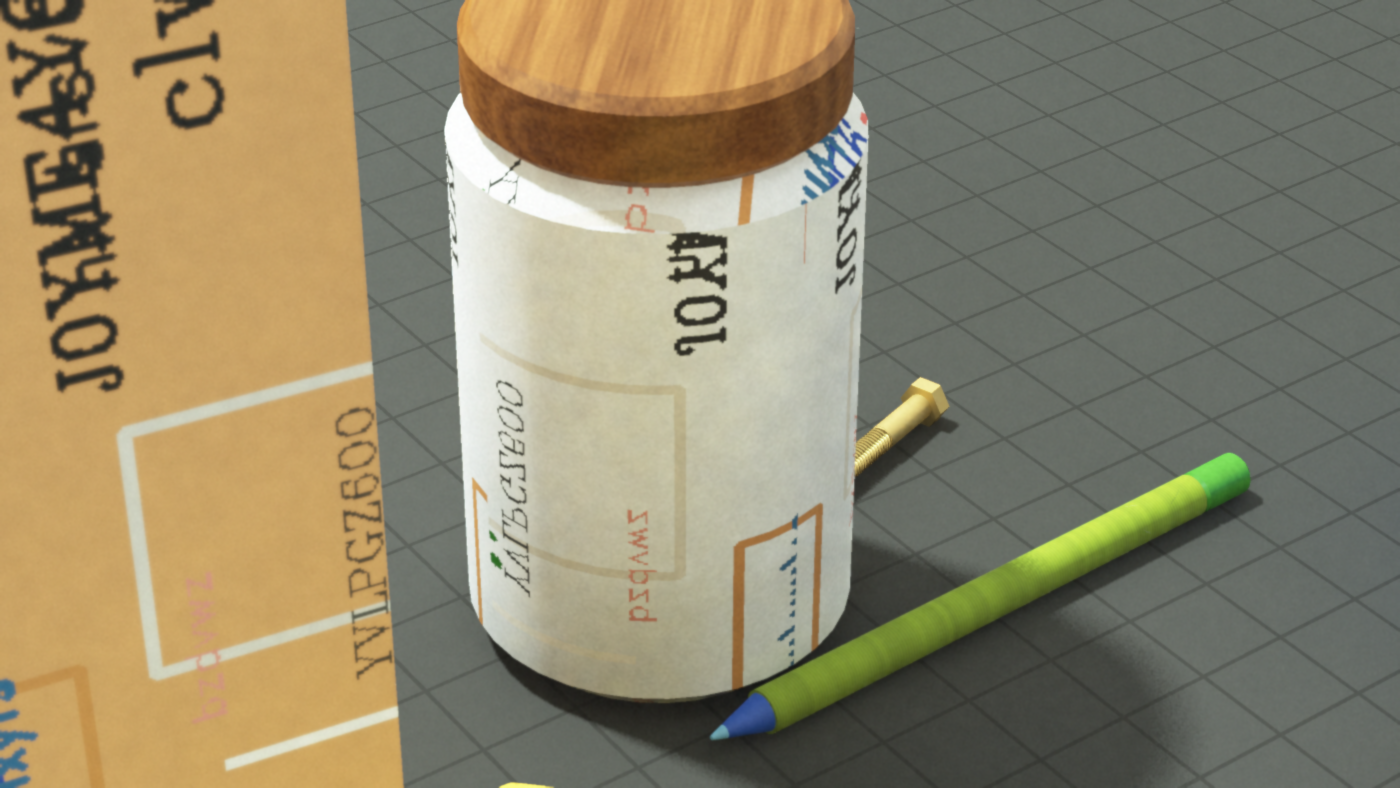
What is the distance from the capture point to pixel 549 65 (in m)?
0.417

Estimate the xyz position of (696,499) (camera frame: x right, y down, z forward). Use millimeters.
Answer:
(-1, 16, 444)

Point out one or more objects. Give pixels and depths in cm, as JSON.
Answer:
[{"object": "jar", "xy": [657, 333], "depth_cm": 42.6}, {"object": "bolt", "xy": [901, 421], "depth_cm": 53.2}]

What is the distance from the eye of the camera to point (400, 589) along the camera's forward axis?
1.639ft

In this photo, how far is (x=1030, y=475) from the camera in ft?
1.733

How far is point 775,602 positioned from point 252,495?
0.164m

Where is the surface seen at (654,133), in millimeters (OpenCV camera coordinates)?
(-7, -37, 410)

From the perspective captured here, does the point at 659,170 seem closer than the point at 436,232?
Yes

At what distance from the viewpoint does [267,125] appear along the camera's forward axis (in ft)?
0.949

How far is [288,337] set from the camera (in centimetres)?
30.4

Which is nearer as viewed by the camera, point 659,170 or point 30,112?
point 30,112

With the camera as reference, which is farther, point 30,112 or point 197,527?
point 197,527

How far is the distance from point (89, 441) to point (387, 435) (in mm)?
239

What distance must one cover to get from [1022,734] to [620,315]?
103 mm

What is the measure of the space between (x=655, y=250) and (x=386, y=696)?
104 mm

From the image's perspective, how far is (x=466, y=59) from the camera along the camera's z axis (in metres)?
0.425

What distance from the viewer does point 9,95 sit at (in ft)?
0.900

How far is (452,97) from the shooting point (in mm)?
648
